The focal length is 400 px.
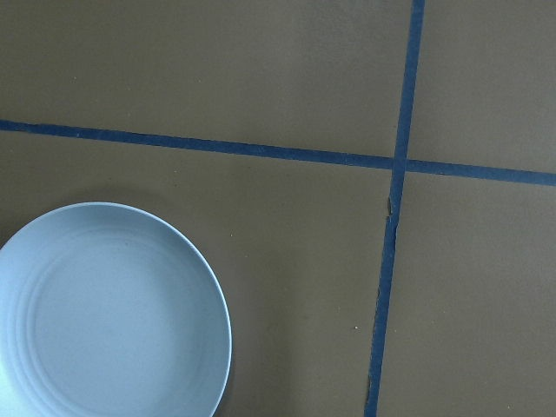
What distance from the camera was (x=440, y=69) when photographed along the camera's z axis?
340 millimetres

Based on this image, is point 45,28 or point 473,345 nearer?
point 473,345

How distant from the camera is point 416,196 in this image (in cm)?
34.1

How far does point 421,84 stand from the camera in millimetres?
341

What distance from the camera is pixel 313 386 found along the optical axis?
0.348 meters

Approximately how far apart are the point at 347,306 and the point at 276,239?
0.083 metres

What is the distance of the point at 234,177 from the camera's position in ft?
1.168

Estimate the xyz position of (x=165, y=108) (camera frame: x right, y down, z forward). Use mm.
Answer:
(-103, -89, 363)

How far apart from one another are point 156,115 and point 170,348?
210 mm

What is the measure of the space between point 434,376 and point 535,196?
172 mm

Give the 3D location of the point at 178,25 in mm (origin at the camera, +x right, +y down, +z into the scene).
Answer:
(-91, -164, 362)

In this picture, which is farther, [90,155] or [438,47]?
[90,155]

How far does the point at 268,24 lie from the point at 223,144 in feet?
0.370

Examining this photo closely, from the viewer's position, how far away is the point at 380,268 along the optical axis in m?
0.343

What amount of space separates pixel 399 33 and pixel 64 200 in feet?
1.096

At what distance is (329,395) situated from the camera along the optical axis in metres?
0.347

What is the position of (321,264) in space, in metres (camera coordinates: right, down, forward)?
(0.037, 0.050, 0.348)

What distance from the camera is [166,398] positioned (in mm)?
355

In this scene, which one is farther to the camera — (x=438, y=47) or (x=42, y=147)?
(x=42, y=147)

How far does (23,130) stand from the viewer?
0.375m

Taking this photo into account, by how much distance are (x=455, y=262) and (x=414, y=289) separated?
0.134 feet
